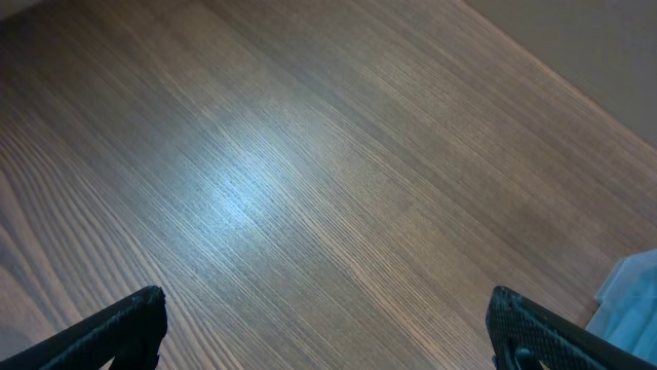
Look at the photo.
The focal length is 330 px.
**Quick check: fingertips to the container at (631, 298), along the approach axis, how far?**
About 16.0 cm.

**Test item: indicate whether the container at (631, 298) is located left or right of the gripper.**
Right.

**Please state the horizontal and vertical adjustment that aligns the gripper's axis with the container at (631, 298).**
28.1 cm to the right; 15.7 cm down.

